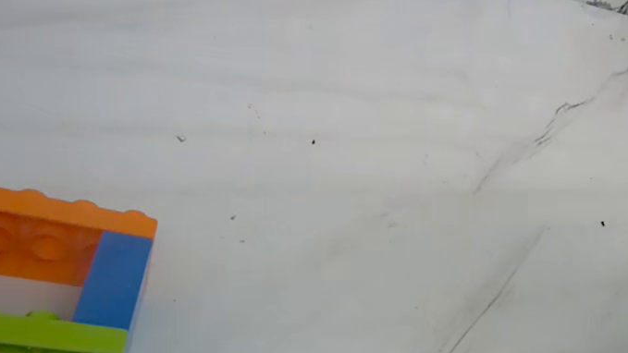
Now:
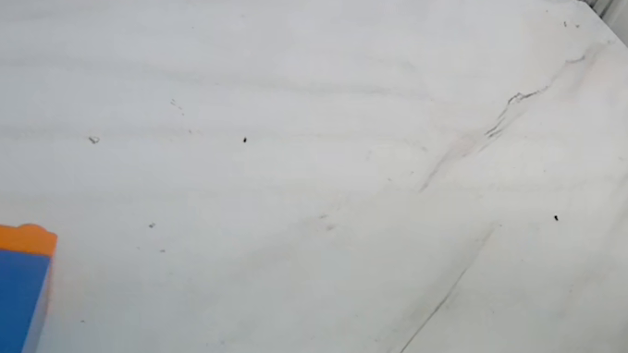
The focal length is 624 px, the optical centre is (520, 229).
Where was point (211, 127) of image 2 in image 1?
[283, 130]
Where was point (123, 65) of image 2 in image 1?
[205, 71]
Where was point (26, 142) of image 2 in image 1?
[123, 139]
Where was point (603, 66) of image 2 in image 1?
out of view
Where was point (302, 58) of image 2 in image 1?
[364, 67]
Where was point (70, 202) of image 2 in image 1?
[162, 194]
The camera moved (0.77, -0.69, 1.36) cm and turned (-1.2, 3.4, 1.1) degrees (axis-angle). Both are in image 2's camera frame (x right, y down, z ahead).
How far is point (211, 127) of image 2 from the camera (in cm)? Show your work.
In image 1: (283, 130)
Lens distortion: small, but non-square pixels can throw off triangulation
Estimated depth ~ 32.4 cm
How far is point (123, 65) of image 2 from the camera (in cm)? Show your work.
In image 1: (205, 71)
Lens distortion: small, but non-square pixels can throw off triangulation
Estimated depth ~ 32.4 cm
